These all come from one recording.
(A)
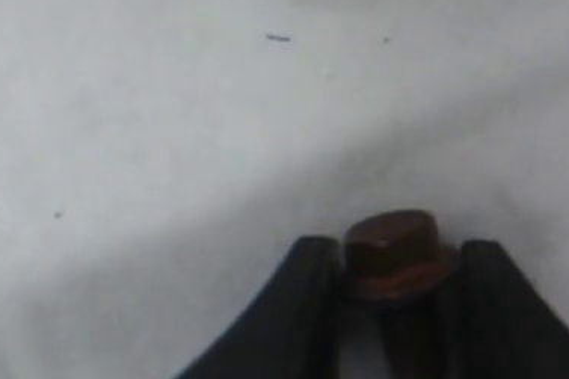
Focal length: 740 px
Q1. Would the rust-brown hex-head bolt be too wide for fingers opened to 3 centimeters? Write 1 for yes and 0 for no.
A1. 0

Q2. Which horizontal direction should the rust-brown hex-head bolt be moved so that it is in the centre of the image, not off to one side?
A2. Left.

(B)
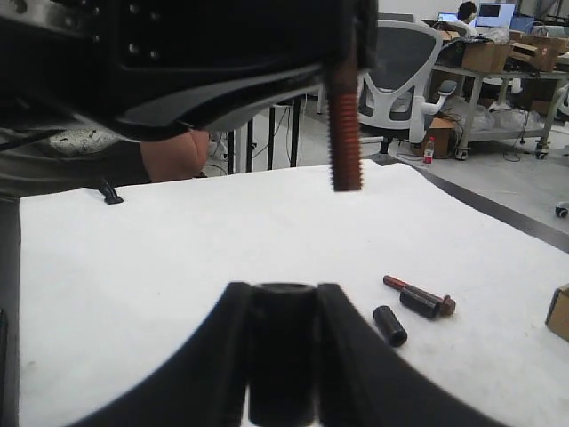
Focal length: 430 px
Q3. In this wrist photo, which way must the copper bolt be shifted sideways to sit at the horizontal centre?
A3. Left.

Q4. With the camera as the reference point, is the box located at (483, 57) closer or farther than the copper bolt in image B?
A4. Farther.

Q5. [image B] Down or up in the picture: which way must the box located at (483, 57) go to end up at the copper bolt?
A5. Down.

